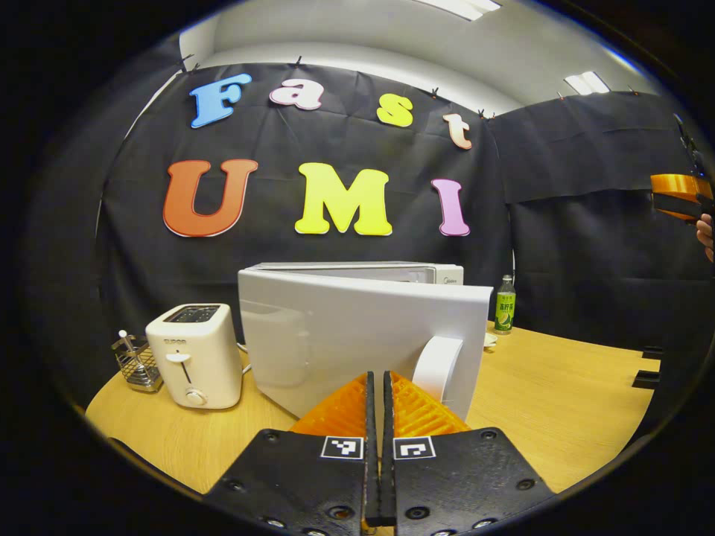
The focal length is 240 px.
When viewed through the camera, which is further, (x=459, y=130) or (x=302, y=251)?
(x=459, y=130)

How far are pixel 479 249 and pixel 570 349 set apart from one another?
2.123 feet

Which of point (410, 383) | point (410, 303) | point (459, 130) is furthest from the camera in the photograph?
point (459, 130)

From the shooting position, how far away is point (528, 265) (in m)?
0.955

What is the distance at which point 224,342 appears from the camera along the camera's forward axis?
303mm

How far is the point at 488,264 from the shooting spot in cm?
97.6

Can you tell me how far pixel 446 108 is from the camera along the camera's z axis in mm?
969

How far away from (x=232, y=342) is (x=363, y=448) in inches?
15.25

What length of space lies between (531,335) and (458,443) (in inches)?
29.62

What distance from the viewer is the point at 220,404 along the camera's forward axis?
0.823 ft

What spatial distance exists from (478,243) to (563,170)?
0.653m

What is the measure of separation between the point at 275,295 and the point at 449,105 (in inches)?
56.73

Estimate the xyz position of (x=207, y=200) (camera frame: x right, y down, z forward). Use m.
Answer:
(-0.469, -0.233, 0.602)

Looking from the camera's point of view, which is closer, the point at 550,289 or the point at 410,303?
the point at 410,303

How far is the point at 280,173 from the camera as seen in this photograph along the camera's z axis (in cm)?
70.7

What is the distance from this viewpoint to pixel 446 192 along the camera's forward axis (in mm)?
910

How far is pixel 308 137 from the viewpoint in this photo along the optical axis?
2.440ft

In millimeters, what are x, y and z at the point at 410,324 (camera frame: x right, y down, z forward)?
(34, 43, 150)

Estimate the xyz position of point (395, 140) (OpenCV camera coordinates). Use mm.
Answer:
(146, -617, 868)

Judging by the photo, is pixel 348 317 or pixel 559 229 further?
pixel 559 229

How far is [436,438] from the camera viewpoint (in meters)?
0.063

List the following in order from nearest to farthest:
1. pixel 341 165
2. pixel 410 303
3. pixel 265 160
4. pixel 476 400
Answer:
pixel 410 303, pixel 476 400, pixel 265 160, pixel 341 165

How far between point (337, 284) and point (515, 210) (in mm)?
1212
